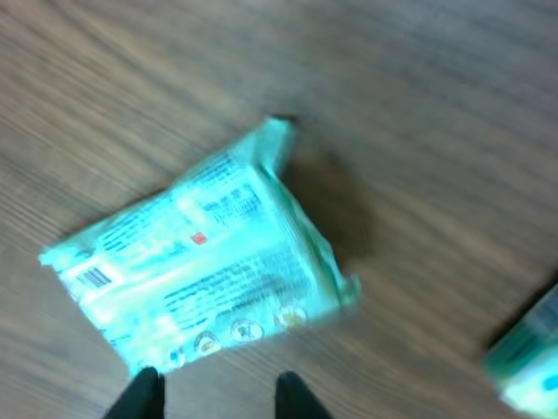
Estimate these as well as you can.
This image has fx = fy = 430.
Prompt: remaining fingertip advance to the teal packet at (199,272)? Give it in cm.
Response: 6.9 cm

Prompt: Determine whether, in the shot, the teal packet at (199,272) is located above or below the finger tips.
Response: above

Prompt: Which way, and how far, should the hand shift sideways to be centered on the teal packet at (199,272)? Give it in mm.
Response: 13 mm to the left

